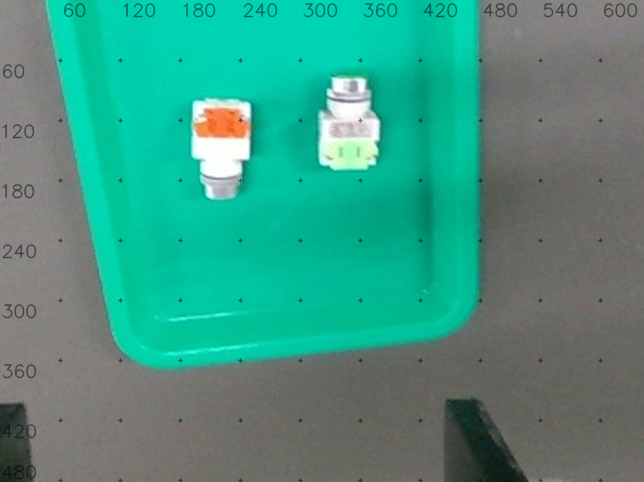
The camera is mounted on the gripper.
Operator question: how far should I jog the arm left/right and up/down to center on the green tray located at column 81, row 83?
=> Jog 118 mm to the left and 98 mm up.
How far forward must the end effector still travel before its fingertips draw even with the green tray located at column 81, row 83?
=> The green tray located at column 81, row 83 is 293 mm ahead.
